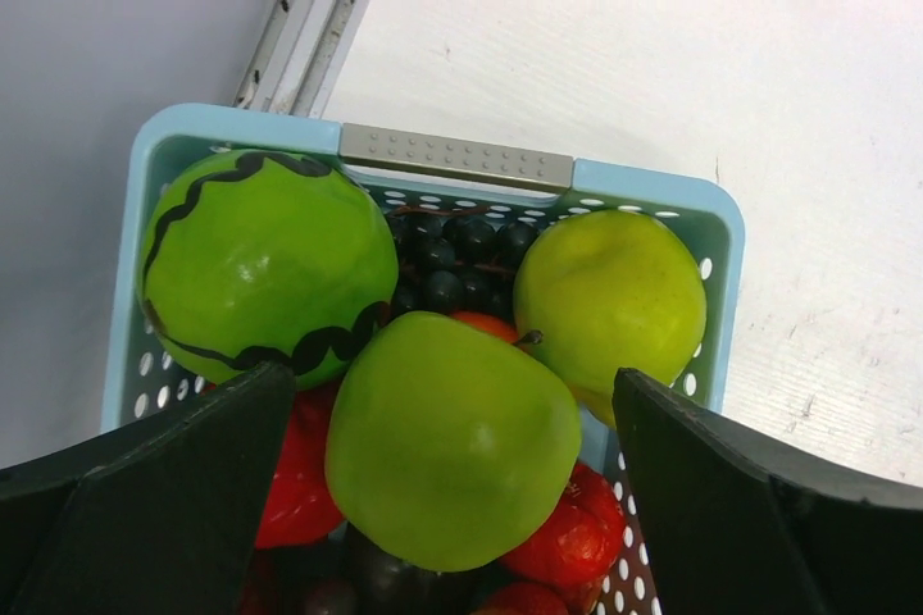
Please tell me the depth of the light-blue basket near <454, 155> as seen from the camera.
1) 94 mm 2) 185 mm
2)
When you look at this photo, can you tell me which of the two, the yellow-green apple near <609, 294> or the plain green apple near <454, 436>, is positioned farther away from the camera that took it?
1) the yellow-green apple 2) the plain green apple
1)
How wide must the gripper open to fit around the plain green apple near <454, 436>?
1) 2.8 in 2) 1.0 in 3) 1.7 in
1)
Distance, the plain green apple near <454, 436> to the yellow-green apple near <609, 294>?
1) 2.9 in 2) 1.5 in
1)
